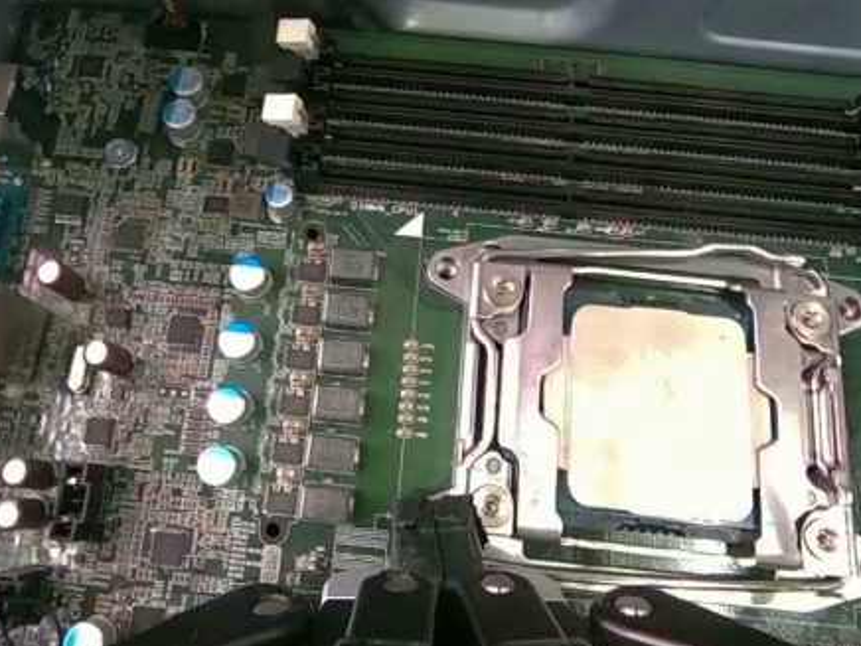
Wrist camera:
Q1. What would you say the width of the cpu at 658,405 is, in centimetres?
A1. ~4.4 cm

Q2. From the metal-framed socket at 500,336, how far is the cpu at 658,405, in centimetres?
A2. ~3.6 cm

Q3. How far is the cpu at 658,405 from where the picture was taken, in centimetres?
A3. ~16.6 cm

